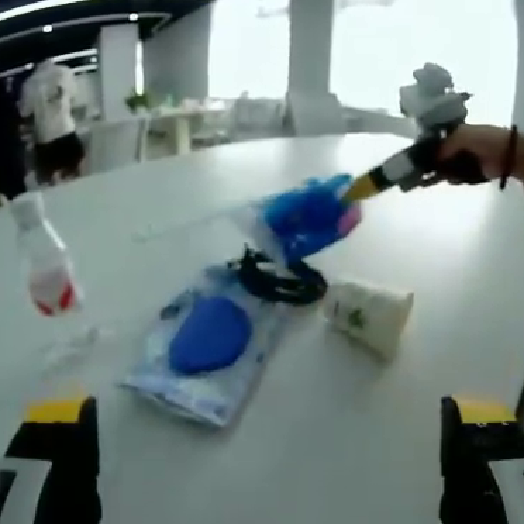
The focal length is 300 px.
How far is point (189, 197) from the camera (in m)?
0.64
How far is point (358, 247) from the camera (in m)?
0.47
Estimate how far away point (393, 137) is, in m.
1.80
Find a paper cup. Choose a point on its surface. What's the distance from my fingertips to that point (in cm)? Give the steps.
Where the fingertips would meet: at (261, 390), depth ≈ 12.4 cm
Paper cup: at (369, 313), depth ≈ 27.3 cm
Forward = object depth - fingertip depth = 27.3 - 12.4 = 14.9 cm
Right of the fingertips ≈ 10.1 cm
Down from the fingertips ≈ -1.4 cm
Total distance = √(forward² + right² + down²) = √(14.9² + 10.1² + (-1.4)²) = 18.1 cm
